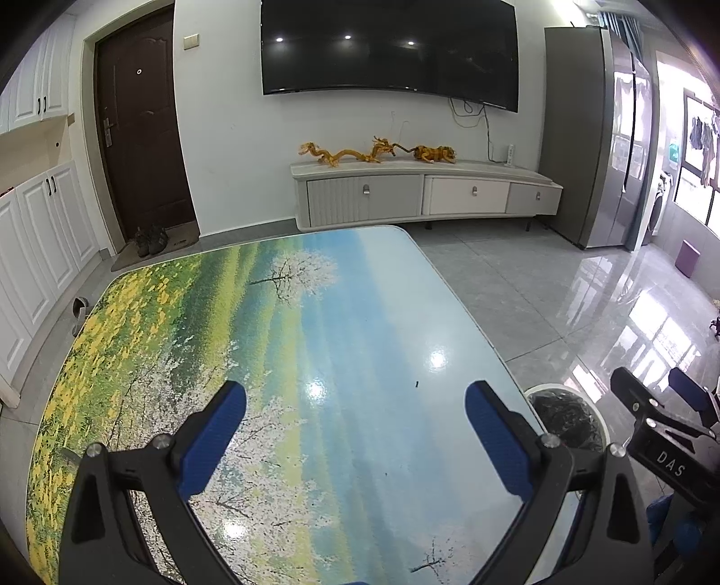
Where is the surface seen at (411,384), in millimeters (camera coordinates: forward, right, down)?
(234, 49, 72)

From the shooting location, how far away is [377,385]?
236 mm

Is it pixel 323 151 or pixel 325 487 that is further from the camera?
pixel 323 151

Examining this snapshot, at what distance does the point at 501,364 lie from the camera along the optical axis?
24.5cm

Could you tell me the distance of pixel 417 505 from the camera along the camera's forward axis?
152 millimetres

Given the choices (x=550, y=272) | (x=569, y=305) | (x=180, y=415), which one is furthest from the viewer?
(x=550, y=272)

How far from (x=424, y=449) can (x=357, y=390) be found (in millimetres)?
77

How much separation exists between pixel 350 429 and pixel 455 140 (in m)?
1.766

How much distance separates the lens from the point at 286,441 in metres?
0.194

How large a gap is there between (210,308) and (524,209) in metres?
1.863

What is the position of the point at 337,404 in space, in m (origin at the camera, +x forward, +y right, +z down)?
(0.221, -0.016, 0.085)

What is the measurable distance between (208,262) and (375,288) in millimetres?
285

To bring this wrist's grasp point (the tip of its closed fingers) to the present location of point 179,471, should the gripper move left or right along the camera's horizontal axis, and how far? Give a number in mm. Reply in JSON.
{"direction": "left", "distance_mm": 51}

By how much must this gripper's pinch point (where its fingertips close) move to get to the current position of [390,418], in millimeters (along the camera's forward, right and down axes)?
(79, 28, 58)

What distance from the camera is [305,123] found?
1198 mm

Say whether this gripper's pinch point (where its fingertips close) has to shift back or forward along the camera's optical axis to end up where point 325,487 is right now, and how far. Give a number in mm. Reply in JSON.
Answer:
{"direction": "forward", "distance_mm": 35}

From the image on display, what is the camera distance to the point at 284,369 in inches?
9.87

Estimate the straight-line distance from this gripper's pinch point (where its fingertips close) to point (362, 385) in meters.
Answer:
0.112

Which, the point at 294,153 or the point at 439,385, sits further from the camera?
the point at 294,153

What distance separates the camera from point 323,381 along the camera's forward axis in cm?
24.0

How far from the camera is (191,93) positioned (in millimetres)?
915

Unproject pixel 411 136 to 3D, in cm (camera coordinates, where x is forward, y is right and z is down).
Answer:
(136.5, 31.6, -96.3)

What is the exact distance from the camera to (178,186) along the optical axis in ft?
5.477

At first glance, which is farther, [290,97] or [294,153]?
[294,153]

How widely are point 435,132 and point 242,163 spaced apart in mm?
1124

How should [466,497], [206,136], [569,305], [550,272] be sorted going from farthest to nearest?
[550,272] → [206,136] → [569,305] → [466,497]

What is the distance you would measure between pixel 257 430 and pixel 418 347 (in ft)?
0.558
